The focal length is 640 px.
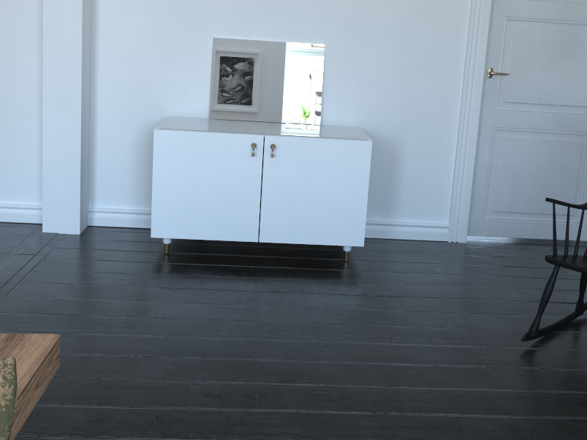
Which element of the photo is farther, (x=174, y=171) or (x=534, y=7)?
(x=534, y=7)

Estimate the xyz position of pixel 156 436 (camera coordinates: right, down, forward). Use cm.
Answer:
(-43, 68, 216)

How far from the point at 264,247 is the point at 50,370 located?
2811 millimetres

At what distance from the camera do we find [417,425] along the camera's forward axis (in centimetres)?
229

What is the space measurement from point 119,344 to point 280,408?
771 mm

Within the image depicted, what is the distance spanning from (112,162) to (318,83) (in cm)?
139

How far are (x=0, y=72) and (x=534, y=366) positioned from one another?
11.1 feet

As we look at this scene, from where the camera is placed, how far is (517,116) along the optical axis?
164 inches

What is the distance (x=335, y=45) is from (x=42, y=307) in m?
2.23

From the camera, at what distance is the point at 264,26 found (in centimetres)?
388

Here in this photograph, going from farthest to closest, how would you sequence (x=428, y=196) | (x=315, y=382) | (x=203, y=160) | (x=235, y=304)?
1. (x=428, y=196)
2. (x=203, y=160)
3. (x=235, y=304)
4. (x=315, y=382)

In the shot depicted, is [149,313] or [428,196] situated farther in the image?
[428,196]

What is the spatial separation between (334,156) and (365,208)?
35 cm

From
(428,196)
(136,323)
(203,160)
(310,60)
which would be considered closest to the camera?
(136,323)

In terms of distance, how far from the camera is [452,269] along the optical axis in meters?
3.80

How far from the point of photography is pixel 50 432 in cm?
215

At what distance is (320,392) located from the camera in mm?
2457

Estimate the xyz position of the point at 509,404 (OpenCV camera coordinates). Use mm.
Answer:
(791, 670, 2450)

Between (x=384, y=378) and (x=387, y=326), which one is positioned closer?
(x=384, y=378)

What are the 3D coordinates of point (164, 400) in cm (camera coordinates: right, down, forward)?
(-45, 62, 236)

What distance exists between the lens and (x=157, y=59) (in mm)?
3914

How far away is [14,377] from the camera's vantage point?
878mm

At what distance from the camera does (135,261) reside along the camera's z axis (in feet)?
11.9
